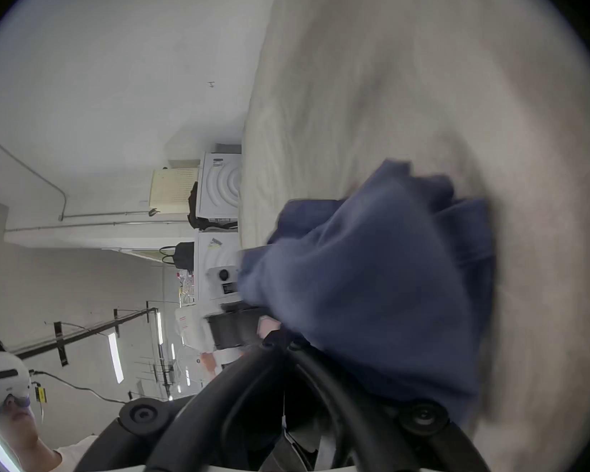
farther one between the shirt near (367, 288) and the point at (328, 140):
The point at (328, 140).
estimated depth of the point at (391, 326):
7.2 cm.
the point at (333, 352) camera depth:
7.8 cm.
less depth (the point at (349, 288) vs the point at (219, 165)):
The point at (349, 288).
lens-to-point at (272, 370) distance:
7.4 cm.
real distance the shirt near (367, 288) to the point at (219, 165):
150.1 cm.
